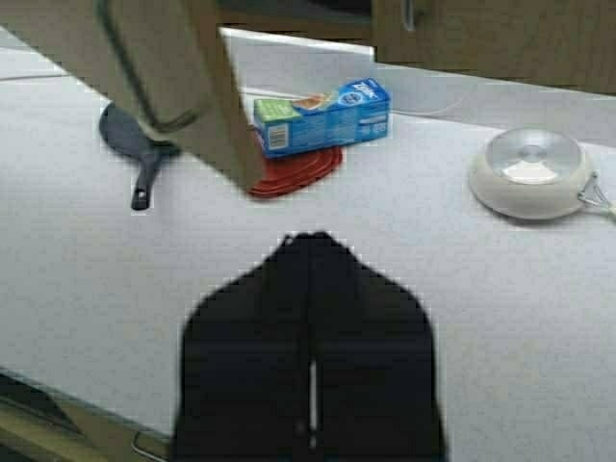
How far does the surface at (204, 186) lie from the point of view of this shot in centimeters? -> 84.3
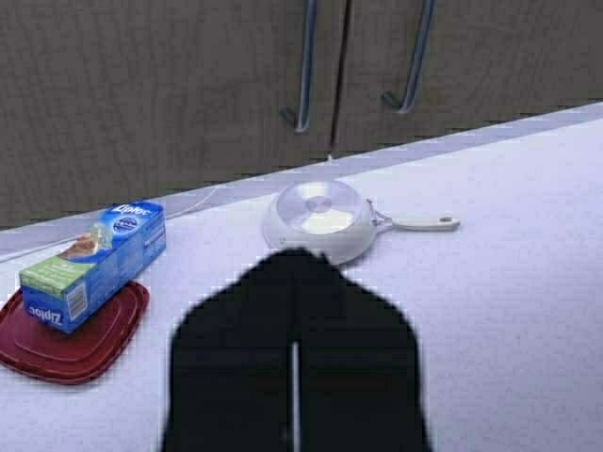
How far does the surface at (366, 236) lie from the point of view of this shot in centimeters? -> 81.4
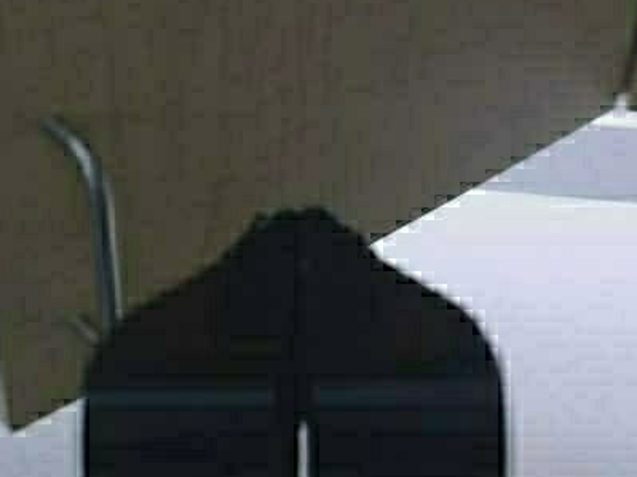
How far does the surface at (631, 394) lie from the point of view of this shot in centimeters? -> 85.6
